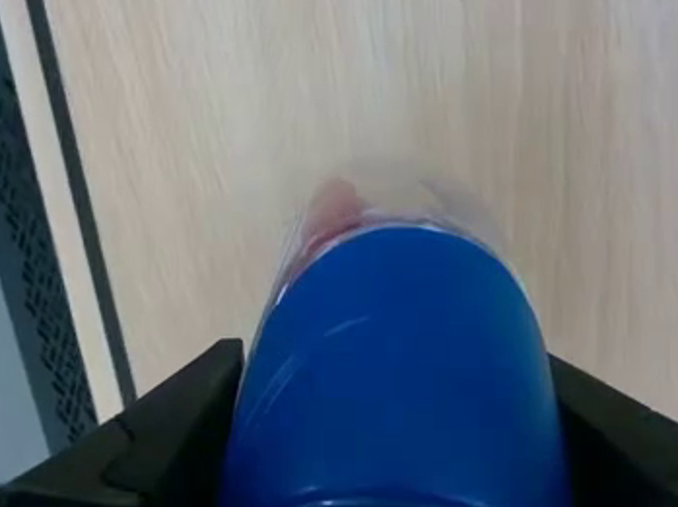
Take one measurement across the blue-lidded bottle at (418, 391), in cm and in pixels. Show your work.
Real size ≈ 4.0 cm
Edge pixels: (239, 391), (554, 391)
Apparent size = 554 - 239 = 315 px
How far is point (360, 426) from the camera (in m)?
0.068
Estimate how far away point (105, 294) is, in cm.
19.0
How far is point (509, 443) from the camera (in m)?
0.068
